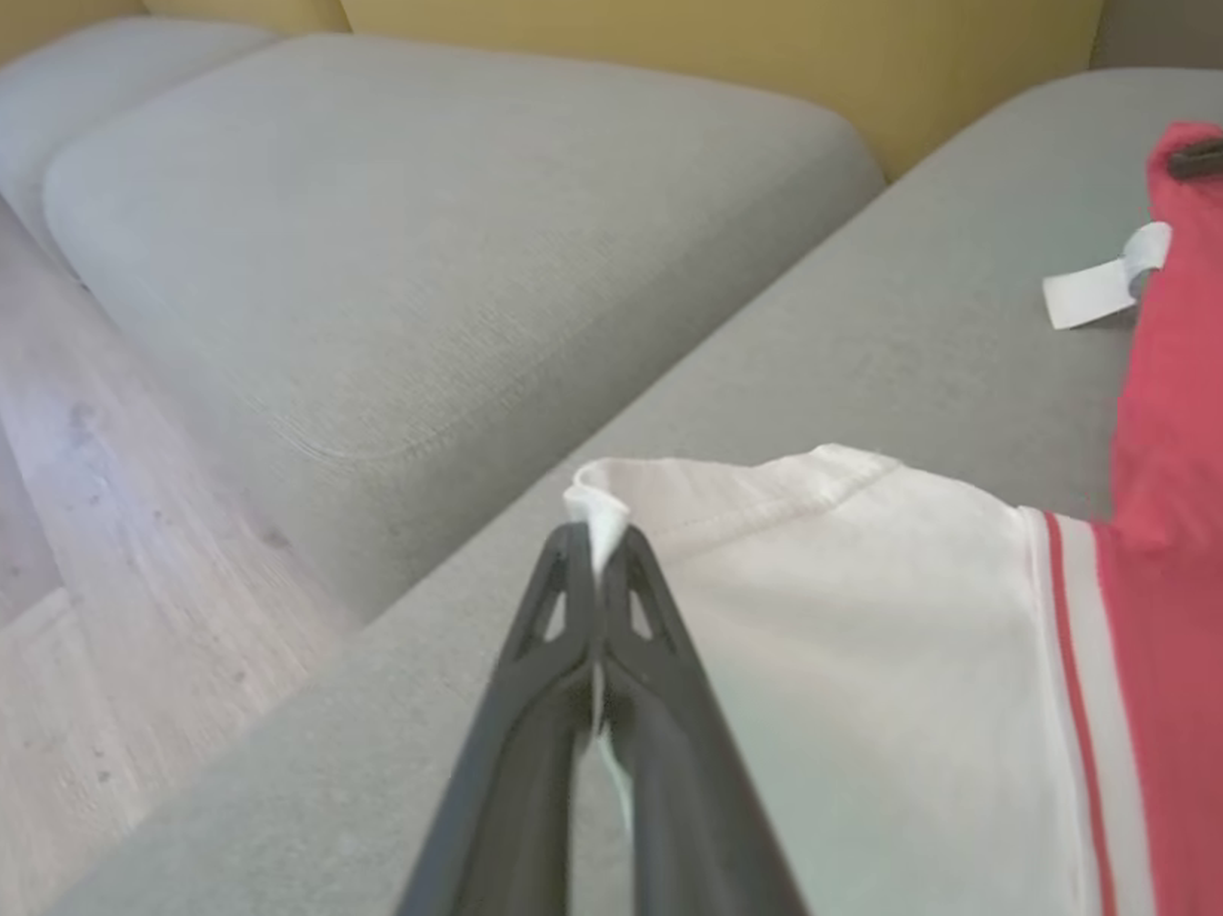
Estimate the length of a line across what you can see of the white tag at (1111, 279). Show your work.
True span ≈ 5.2 cm
Endpoints: (1049, 313), (1169, 249)
Span in pixels = √((1169 − 1049)² + (313 − 249)²) = 136 px
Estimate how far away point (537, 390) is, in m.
0.463
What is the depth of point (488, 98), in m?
0.721
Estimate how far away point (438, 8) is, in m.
1.017
